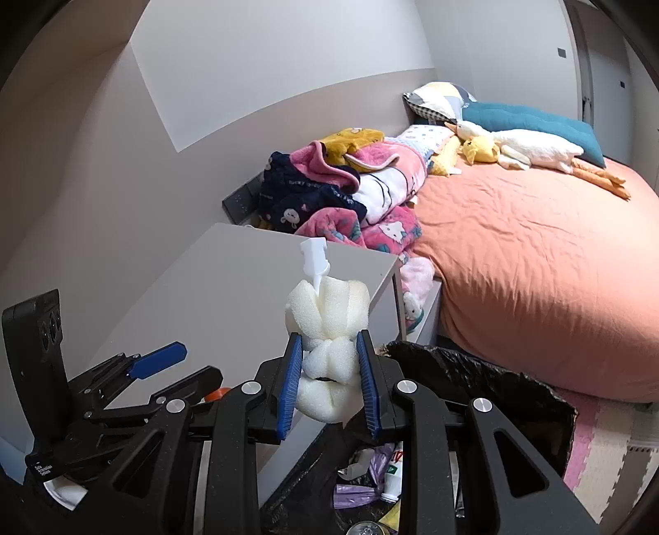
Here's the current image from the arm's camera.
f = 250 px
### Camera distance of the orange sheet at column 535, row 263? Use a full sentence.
Measured from the camera, the orange sheet at column 535, row 263 is 566 millimeters away.

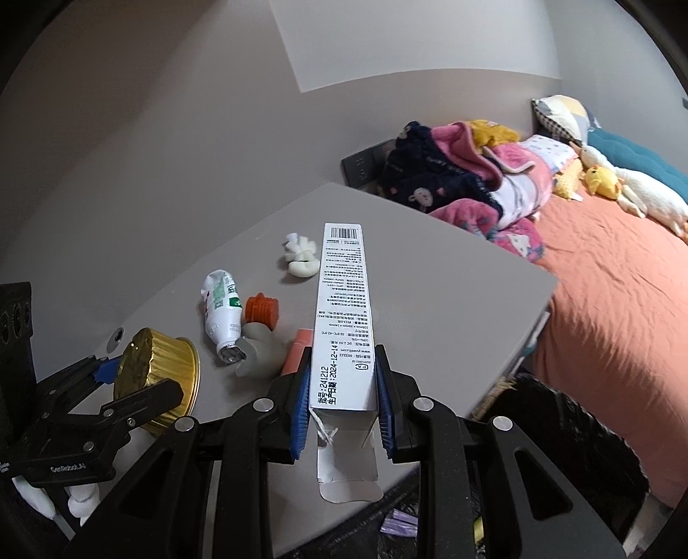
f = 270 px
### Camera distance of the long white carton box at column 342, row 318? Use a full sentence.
Measured from the camera, the long white carton box at column 342, row 318 is 125 millimeters away.

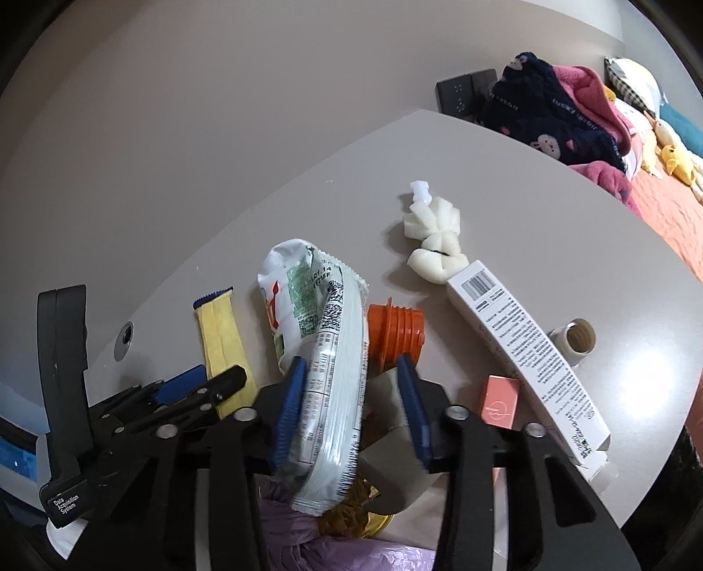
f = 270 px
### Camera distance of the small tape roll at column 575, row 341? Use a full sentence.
Measured from the camera, the small tape roll at column 575, row 341 is 118 millimeters away.

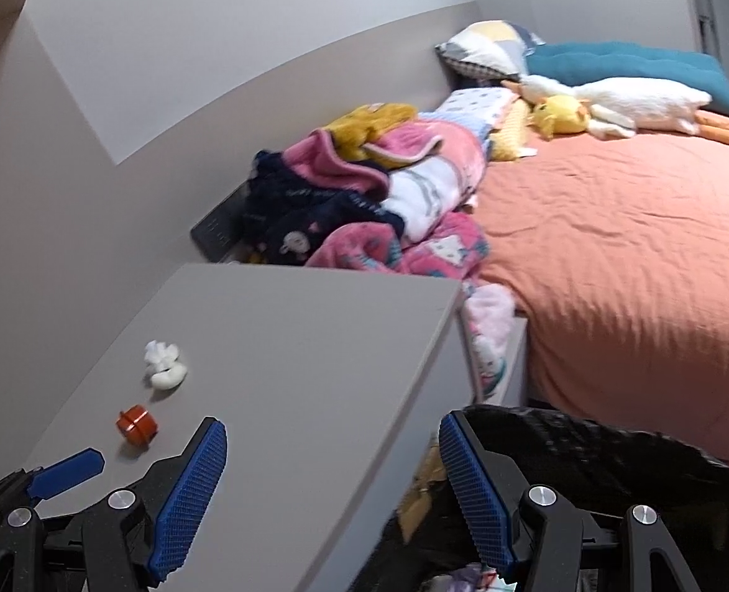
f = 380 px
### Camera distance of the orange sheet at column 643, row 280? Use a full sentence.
Measured from the camera, the orange sheet at column 643, row 280 is 606 millimeters away.

